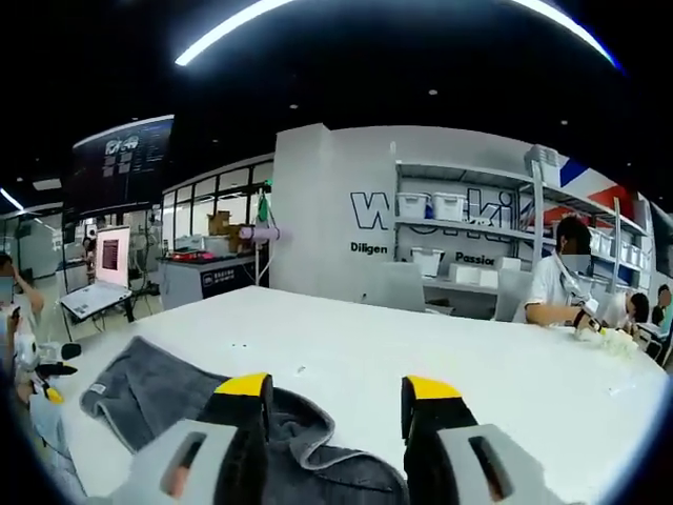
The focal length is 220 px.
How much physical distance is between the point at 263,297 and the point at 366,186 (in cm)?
196.0

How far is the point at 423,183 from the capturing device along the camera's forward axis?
2.23 meters

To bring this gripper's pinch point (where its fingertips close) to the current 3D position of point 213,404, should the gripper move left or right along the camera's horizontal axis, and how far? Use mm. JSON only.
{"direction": "left", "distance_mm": 62}

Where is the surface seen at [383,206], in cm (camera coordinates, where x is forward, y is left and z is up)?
(247.5, -52.5, 73.5)

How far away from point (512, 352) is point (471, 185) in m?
2.17

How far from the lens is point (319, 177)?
246.4 cm

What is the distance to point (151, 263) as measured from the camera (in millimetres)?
3120

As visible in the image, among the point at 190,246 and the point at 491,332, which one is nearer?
the point at 491,332

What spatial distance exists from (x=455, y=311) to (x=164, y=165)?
2.76 m

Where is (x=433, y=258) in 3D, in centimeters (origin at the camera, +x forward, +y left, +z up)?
(198.4, -91.2, 11.2)

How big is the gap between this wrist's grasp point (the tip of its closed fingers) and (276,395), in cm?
30.6

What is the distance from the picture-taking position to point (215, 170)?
152.13 inches

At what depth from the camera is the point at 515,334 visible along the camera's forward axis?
664 millimetres

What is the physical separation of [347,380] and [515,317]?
1.31 meters

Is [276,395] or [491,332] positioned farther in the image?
[491,332]

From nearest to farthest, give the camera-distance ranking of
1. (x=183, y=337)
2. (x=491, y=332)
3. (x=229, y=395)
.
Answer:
(x=229, y=395) < (x=183, y=337) < (x=491, y=332)

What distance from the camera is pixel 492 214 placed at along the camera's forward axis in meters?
2.04

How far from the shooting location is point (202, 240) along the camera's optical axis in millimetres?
2569

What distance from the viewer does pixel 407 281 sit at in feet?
4.98

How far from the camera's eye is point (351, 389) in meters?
0.44

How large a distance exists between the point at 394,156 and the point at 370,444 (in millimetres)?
2077

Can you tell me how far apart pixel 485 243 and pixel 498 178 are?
793 millimetres

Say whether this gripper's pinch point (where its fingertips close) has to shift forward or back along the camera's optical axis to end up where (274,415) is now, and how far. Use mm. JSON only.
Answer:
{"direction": "forward", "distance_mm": 184}

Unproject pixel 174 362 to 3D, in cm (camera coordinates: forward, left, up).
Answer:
(40.3, 40.5, -22.8)

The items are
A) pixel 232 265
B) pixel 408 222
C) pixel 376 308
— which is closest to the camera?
pixel 376 308

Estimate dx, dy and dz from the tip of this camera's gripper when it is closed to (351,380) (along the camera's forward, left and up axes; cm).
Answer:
(34.6, -2.0, -20.2)

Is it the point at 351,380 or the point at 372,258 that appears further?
the point at 372,258
